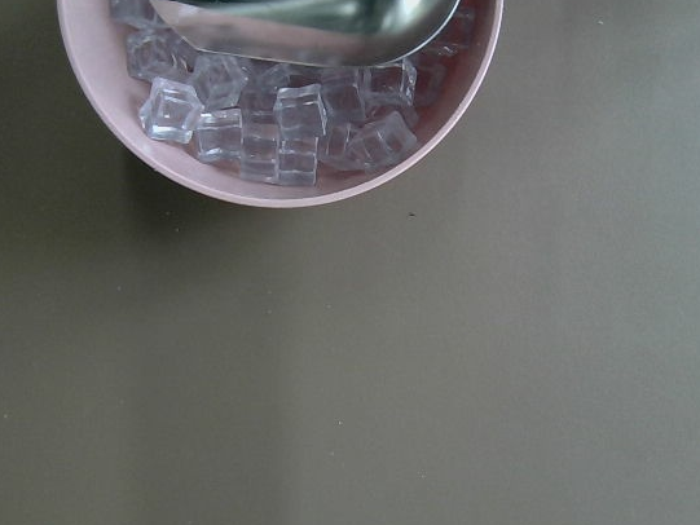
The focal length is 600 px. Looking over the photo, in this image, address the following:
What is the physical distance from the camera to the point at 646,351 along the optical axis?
1.169ft

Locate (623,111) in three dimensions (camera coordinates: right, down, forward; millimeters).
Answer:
(165, -91, 355)

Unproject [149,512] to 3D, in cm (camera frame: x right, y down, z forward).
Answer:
(-11.9, 14.9, 36.3)

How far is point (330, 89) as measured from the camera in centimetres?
29.7

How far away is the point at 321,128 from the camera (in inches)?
11.84

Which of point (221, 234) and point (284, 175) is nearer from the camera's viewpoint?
point (284, 175)

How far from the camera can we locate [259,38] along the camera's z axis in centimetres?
27.1

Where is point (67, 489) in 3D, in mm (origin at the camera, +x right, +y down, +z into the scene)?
(-168, 135, 364)

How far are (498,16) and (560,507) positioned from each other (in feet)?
0.921

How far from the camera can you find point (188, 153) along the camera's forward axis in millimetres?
301

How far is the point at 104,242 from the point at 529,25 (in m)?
0.287

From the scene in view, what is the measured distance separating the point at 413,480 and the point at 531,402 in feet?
0.277

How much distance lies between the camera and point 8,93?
362 mm

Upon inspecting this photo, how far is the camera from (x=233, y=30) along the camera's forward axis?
0.888 ft

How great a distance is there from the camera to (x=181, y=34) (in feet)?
0.930

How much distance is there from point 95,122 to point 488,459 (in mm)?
311

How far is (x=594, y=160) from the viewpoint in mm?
355

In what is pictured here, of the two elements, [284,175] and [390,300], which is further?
[390,300]

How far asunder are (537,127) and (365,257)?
5.12 inches

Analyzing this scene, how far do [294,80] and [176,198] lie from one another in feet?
0.363
